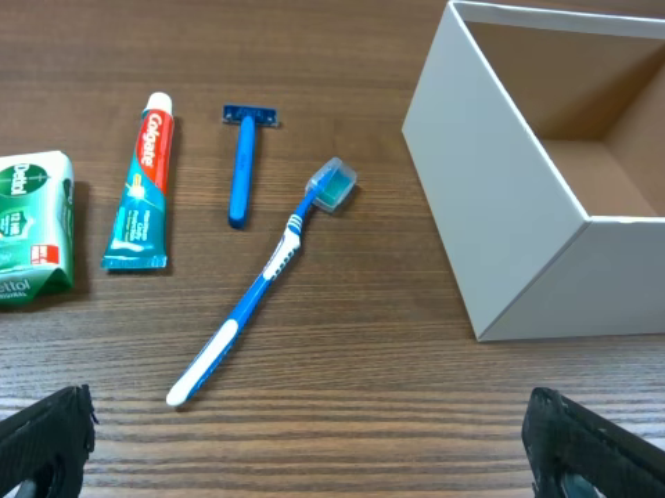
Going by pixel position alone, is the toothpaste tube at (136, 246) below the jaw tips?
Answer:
no
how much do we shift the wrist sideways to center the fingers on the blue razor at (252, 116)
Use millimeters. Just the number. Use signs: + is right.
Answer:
-43
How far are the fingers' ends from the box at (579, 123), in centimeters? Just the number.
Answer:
37.9
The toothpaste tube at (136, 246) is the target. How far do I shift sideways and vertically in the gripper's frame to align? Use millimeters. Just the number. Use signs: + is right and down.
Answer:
-97, 35
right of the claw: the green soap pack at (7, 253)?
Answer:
no
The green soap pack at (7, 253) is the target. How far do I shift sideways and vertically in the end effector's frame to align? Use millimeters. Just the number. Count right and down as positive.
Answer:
-147, 24
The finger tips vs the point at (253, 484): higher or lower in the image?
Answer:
higher
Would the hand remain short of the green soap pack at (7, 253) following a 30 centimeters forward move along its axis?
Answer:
no
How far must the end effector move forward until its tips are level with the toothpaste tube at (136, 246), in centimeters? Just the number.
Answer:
15.2
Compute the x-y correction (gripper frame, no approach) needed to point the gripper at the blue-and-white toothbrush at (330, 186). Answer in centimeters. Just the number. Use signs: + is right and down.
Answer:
1.2, 2.2
